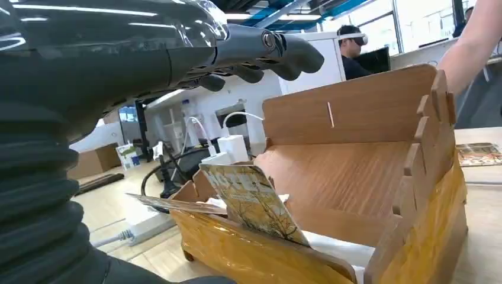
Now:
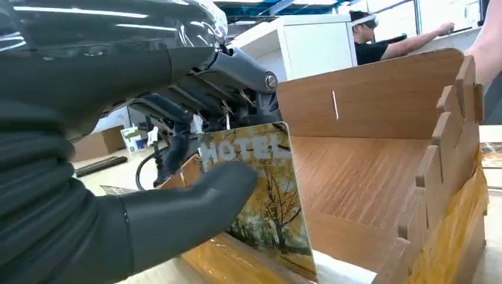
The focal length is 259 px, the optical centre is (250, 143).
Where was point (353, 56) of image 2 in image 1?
[341, 71]
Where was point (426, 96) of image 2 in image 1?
[408, 104]
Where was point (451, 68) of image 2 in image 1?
[427, 81]
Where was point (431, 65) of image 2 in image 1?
[410, 79]
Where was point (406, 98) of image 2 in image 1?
[392, 106]
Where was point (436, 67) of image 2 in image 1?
[415, 80]
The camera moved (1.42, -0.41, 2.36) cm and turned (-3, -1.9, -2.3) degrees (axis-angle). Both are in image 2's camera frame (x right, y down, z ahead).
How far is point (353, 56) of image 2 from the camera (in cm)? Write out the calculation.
Same point in image 1: (341, 71)
Lens distortion: small
Corrected for the turn = (341, 71) rotated by (3, 1.9, 2.3) degrees = (356, 59)
Shift in x = 356 - 353 = 3 px, too small to triangulate
Depth by eye ≈ 55.0 cm
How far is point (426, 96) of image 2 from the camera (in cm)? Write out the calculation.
Same point in image 1: (408, 104)
Lens distortion: small
Corrected for the turn = (408, 104) rotated by (3, 1.9, 2.3) degrees = (423, 96)
Shift in x = 423 - 426 = -3 px, too small to triangulate
Depth by eye ≈ 16.5 cm
